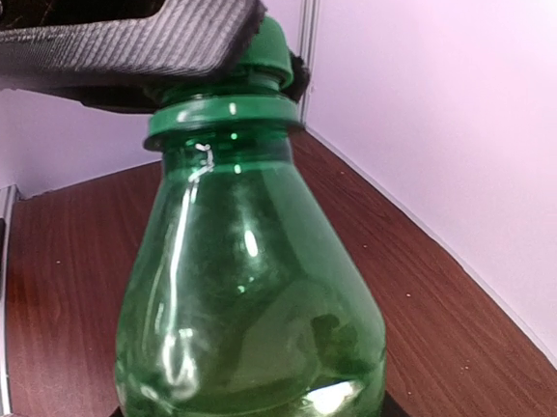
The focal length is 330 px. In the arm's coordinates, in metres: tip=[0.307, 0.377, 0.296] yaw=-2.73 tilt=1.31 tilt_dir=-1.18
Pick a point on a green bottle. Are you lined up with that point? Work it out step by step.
Green bottle: pixel (251, 334)
Where the gripper would land if lowered straight down: (258, 377)
Gap right in the picture ~ -0.005 m
Gap up in the picture ~ -0.014 m (measured in the arm's xy plane; from this camera angle, the point appears above the landing spot)
Picture right, in the arm's axes = (cos(yaw), sin(yaw)) = (cos(-2.73), sin(-2.73)) = (-0.916, -0.400)
Picture up, in the arm's axes = (-sin(yaw), cos(yaw)) = (0.400, -0.916)
Move = gap right * picture right + gap up * picture up = -0.005 * (-0.916, -0.400) + (-0.014) * (0.400, -0.916) = (-0.001, 0.015) m
Goal = tip + move = (0.307, 0.377) + (-0.001, 0.015) = (0.306, 0.392) m
Distance to move = sqrt((-0.001)**2 + 0.015**2) = 0.015 m
Lined up (within 0.02 m)? 0.015 < 0.02, so yes
